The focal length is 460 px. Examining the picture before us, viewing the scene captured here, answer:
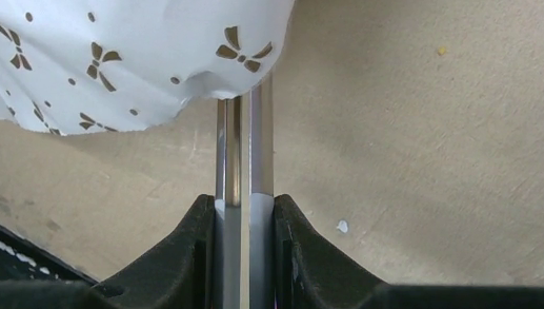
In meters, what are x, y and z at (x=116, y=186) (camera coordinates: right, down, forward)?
(-0.082, 0.017, 0.236)

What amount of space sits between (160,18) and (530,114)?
0.494ft

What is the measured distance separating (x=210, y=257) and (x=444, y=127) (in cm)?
11.9

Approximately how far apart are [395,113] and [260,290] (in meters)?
0.111

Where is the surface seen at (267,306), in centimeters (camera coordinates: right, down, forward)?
(-0.1, 3.8, 11.3)

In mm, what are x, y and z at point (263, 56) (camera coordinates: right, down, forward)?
(-2, -25, 115)

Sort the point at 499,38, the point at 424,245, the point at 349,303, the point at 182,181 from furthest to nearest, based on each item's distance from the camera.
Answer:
the point at 182,181 > the point at 424,245 > the point at 499,38 > the point at 349,303

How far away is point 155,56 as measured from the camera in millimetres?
111

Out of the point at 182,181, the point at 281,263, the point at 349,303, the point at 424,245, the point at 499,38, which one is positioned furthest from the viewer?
the point at 182,181

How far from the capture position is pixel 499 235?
0.639 feet

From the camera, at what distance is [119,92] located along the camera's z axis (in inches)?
4.90

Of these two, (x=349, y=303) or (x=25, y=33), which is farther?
(x=25, y=33)

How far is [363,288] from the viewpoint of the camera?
0.076 meters

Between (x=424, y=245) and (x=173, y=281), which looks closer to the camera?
(x=173, y=281)

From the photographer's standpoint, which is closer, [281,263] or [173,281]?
[173,281]

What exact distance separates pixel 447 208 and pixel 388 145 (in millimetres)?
37

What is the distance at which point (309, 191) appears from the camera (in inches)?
8.31

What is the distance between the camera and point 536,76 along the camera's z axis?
0.589 ft

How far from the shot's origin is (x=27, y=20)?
0.379ft

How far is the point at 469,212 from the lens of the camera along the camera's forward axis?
0.196 m

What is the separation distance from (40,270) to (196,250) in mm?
202

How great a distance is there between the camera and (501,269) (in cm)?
19.7

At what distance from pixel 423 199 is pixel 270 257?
0.105 metres
